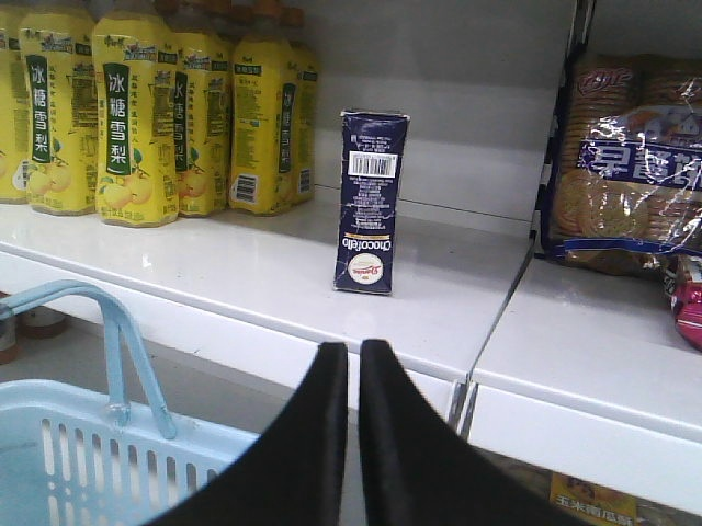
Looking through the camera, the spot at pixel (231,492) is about 6 cm away.
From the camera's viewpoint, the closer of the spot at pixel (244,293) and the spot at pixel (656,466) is the spot at pixel (656,466).
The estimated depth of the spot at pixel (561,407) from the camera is 25 cm.
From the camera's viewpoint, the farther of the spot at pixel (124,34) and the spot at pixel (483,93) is the spot at pixel (483,93).
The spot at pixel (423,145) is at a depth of 61 cm.
